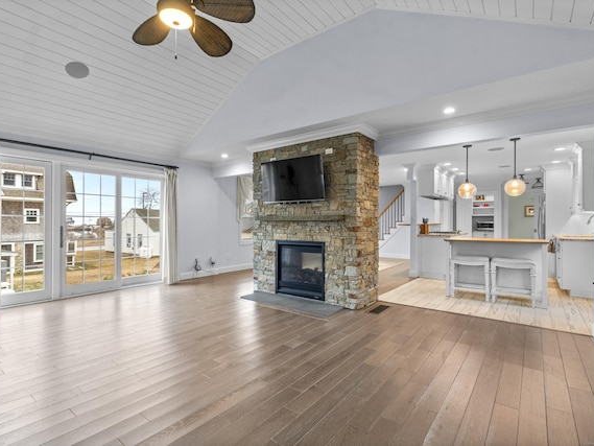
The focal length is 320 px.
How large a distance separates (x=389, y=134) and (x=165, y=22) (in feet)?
11.2

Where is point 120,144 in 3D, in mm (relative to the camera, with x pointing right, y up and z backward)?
(-3179, 1408, -5592)

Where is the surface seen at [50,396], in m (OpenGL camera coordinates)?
(-1.79, -1.26, -2.23)

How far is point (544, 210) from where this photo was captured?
759 centimetres

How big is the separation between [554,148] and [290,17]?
17.3 feet

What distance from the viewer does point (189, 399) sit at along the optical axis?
2.22 m

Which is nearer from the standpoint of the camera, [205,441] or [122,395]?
[205,441]

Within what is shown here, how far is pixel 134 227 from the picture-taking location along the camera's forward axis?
6.12m

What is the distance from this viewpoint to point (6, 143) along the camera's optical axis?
14.7 feet

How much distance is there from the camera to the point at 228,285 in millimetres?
6205

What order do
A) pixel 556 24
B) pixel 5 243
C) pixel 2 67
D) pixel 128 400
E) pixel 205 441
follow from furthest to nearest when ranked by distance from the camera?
pixel 5 243 > pixel 2 67 > pixel 556 24 > pixel 128 400 > pixel 205 441

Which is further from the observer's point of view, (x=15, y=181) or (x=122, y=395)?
(x=15, y=181)

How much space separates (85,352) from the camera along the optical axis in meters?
3.01

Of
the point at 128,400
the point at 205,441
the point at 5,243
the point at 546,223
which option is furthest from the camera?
the point at 546,223

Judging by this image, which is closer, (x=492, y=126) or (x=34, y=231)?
(x=492, y=126)

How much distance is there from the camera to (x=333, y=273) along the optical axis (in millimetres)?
4746

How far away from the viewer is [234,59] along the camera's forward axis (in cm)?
468

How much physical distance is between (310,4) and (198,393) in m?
4.14

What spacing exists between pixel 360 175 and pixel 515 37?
7.15ft

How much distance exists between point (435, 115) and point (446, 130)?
0.42m

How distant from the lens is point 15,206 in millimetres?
4676

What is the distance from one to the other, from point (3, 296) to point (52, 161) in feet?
7.07

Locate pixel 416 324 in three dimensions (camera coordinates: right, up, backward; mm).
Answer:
(1447, -1235, -3906)
